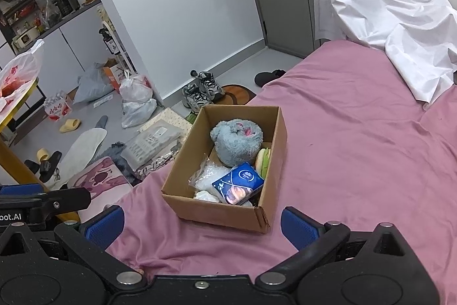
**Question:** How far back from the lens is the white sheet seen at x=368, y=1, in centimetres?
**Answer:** Close to 53.3 cm.

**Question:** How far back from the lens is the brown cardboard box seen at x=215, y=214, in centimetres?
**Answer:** Close to 32.8 cm.

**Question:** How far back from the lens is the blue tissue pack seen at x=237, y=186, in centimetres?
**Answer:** Close to 35.4 cm.

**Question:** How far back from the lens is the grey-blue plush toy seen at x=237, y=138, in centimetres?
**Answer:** Close to 39.5 cm.

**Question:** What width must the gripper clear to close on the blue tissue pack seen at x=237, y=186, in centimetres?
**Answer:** Close to 6.5 cm.

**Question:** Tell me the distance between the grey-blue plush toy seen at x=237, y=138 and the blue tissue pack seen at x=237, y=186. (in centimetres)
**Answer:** Just about 8.2 cm.

